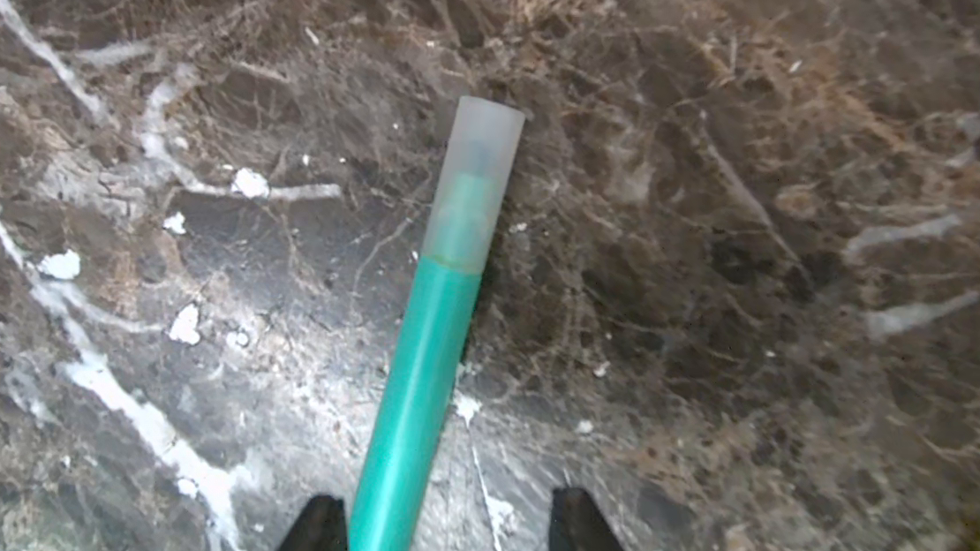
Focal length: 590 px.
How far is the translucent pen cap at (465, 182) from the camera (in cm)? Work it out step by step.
True size ≈ 1.5 cm
Edges: (440, 176), (504, 193)
Apparent size = √((504 - 440)² + (193 - 176)²) = 66 px
Distance = focal length × true size / apparent size = 590 × 1.5 / 66 = 13.4 cm
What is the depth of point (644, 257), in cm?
13.8
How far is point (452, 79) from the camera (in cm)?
14.3
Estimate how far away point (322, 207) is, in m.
0.15
